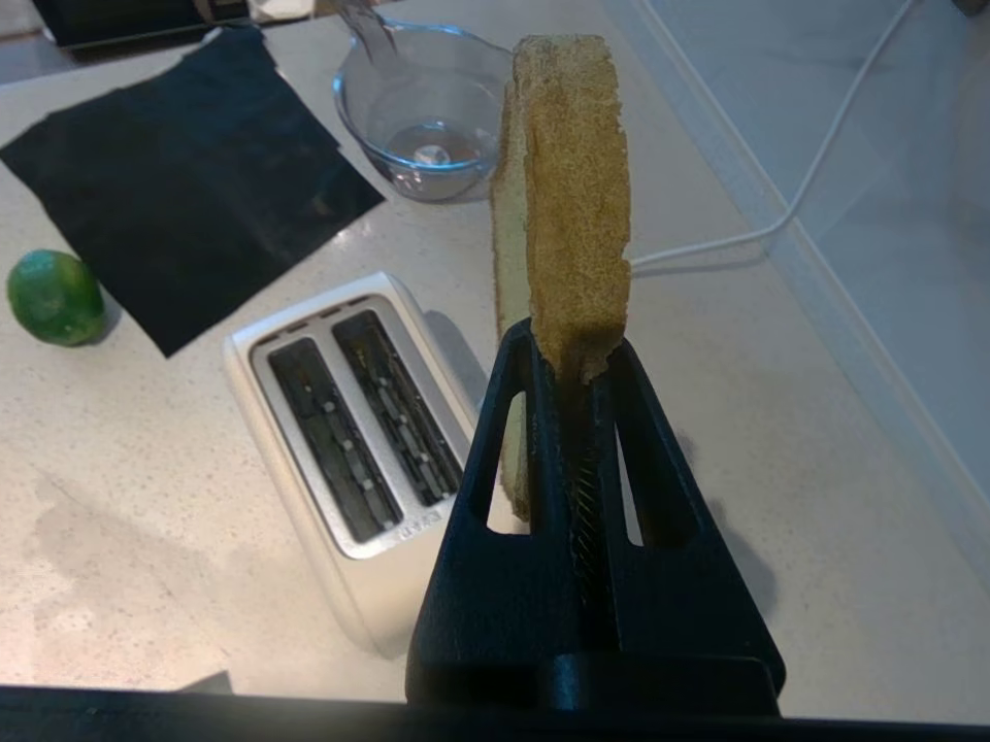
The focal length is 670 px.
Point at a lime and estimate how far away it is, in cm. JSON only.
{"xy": [54, 292], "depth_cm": 50.5}
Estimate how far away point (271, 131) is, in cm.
63.6
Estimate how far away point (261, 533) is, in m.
0.500
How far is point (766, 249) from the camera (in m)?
0.623
